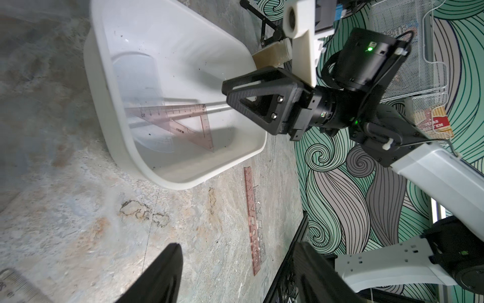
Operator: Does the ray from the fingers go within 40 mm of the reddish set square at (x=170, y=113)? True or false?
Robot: false
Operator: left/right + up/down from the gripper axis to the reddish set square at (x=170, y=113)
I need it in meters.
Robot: Left by 0.087 m; up by 0.034 m.
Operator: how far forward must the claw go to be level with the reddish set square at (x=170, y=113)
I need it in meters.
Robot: 0.153 m.
